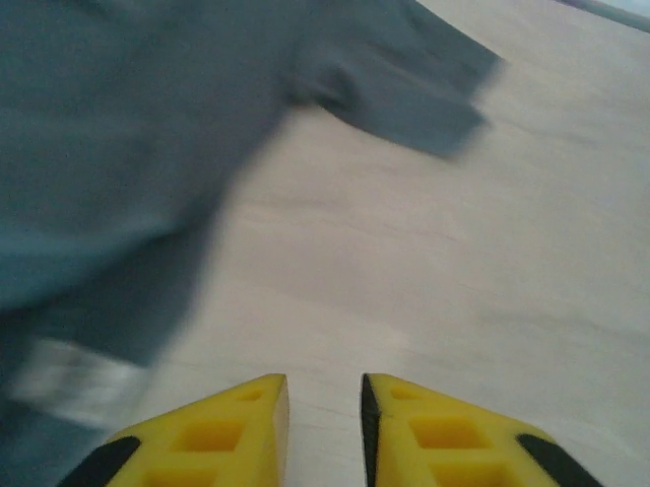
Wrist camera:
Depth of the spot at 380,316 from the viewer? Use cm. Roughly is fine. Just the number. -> 25
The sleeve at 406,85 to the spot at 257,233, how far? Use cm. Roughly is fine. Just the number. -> 18
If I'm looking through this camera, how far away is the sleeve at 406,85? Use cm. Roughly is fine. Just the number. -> 33
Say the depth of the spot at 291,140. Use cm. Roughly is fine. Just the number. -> 29
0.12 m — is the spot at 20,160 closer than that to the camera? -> no
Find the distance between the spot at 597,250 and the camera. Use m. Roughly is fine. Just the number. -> 0.30
